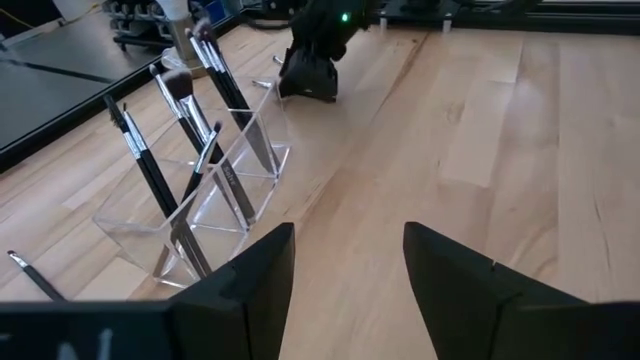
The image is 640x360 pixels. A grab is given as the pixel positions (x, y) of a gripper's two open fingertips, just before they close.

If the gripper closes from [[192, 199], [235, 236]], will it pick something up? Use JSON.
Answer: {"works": true}

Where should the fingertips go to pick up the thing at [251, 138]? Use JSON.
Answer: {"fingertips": [[203, 200], [223, 229]]}

